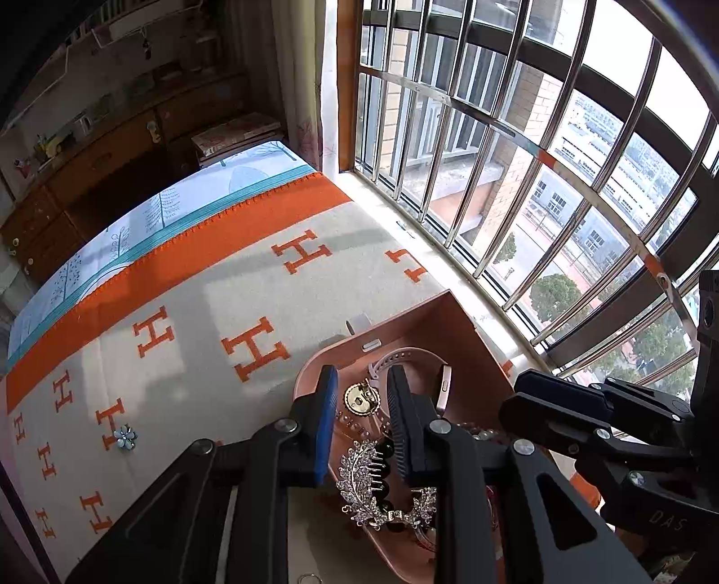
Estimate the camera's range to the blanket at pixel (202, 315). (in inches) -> Around 9.0 inches.
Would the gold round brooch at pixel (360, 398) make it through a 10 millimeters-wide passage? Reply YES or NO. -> NO.
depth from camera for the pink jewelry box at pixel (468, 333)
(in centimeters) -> Roughly 18.6 centimeters from the viewpoint.
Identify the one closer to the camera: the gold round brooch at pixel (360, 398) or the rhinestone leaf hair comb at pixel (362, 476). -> The rhinestone leaf hair comb is nearer.
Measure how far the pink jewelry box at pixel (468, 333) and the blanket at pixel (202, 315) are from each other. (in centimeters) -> They're about 22.7 centimeters apart.
